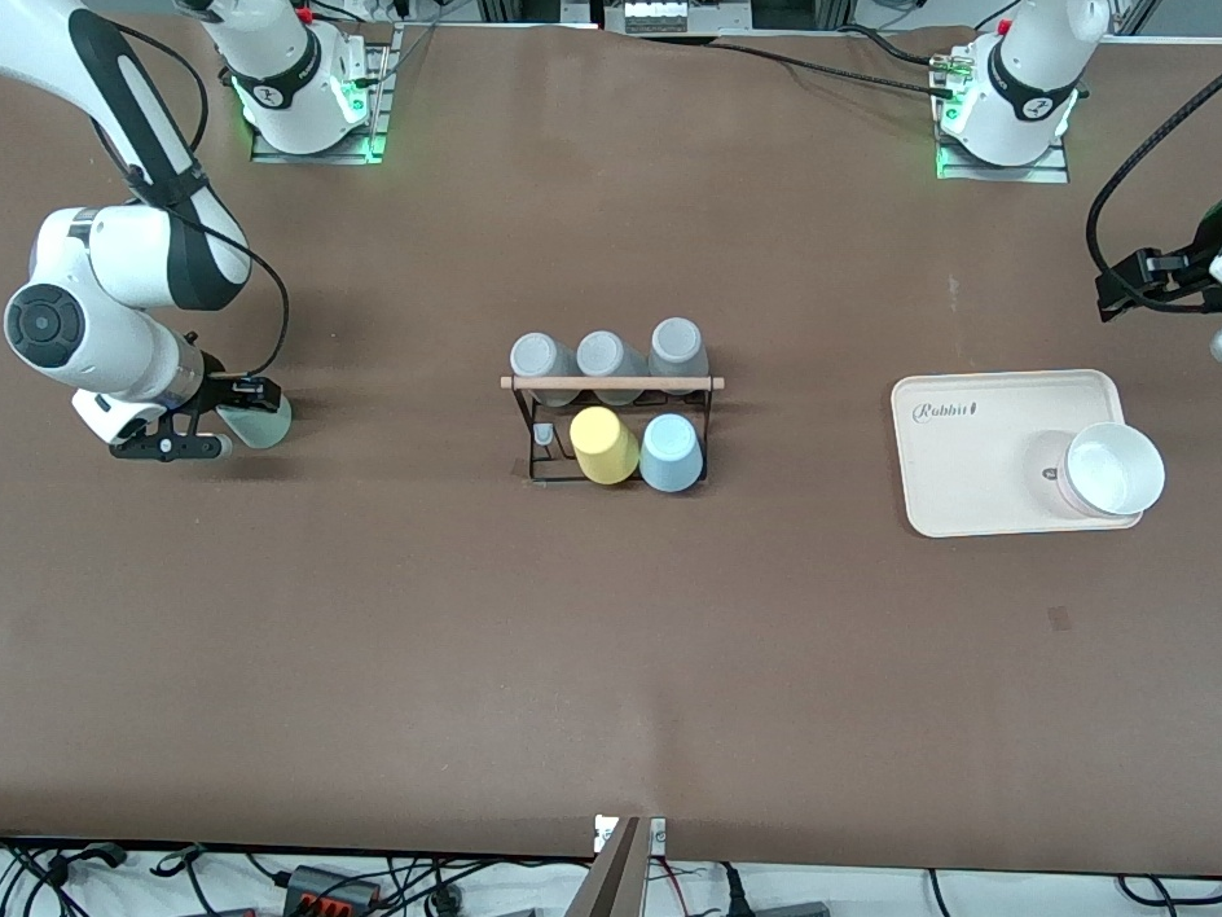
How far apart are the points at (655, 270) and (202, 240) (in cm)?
61.0
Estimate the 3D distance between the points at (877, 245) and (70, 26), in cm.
96.2
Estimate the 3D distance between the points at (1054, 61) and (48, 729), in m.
1.49
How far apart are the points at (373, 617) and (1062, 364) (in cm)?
97.0
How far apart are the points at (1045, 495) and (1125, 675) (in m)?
0.23
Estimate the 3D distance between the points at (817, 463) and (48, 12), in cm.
90.0
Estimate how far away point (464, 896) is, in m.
0.95
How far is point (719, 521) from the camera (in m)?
1.09
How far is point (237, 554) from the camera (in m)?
1.08
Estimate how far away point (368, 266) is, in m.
1.21
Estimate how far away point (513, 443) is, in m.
1.12
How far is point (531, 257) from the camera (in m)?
1.21
